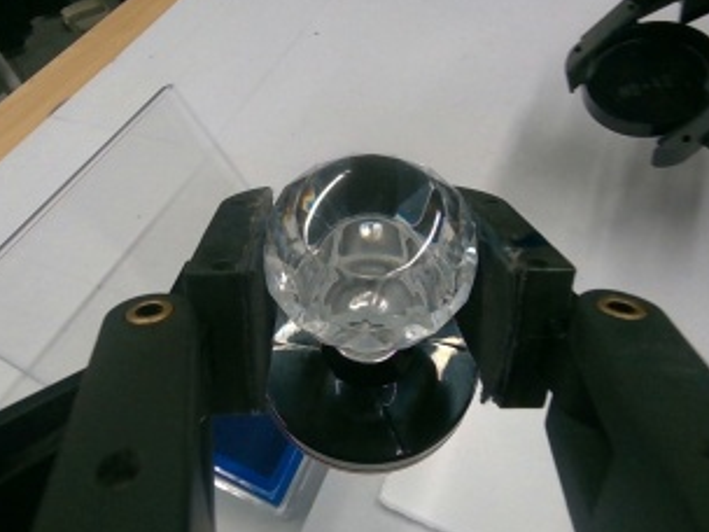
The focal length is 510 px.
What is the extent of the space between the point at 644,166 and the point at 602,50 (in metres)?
0.095

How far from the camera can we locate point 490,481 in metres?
0.207

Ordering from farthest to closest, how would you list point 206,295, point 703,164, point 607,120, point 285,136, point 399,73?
point 399,73 > point 285,136 > point 703,164 > point 607,120 > point 206,295

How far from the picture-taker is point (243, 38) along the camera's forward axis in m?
0.431

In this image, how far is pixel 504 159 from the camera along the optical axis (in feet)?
1.032

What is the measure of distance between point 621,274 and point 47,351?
0.275 m

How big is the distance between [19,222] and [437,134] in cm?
28.0

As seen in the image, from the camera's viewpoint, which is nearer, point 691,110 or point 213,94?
point 691,110

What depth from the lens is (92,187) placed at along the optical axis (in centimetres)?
21.2

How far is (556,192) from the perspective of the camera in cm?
29.4

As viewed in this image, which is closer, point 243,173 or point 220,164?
point 220,164

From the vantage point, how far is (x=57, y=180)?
13.56 inches

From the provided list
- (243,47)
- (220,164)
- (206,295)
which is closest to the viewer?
(206,295)

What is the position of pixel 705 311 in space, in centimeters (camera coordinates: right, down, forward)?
(16.4, 2.1, 24.3)

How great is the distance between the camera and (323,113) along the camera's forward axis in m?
0.360

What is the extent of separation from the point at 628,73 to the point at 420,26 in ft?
0.737

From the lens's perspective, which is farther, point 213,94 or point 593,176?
point 213,94

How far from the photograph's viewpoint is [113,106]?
39.1cm

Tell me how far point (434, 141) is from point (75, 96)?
11.70 inches

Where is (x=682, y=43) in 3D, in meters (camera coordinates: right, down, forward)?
(0.142, -0.097, 0.224)

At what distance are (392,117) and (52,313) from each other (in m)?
0.240

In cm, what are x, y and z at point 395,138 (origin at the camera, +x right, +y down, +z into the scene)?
(2.6, -8.4, 33.5)

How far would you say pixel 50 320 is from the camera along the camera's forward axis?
0.703 ft
